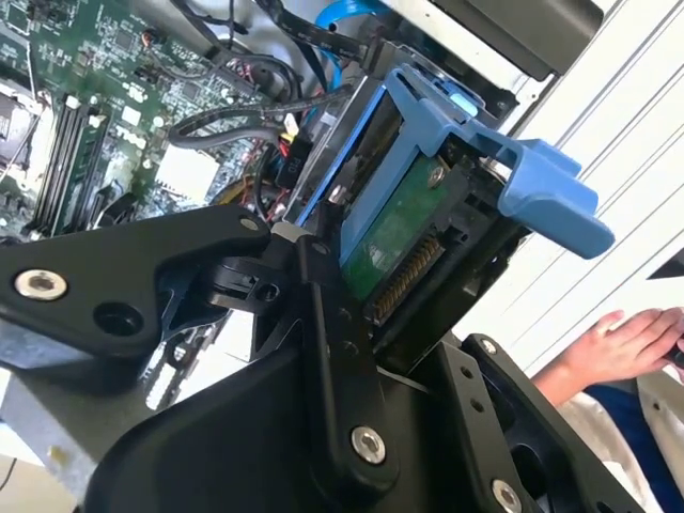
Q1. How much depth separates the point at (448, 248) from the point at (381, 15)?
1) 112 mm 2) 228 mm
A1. 1

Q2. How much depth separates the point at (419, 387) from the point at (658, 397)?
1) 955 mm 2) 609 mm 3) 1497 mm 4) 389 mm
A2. 2

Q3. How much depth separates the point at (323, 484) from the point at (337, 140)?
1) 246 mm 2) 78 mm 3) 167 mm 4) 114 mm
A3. 3

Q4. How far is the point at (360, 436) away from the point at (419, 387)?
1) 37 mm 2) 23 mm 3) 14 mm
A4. 1

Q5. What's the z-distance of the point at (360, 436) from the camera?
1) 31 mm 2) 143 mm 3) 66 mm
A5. 3

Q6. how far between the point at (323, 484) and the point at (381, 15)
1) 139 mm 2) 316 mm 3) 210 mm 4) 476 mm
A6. 3

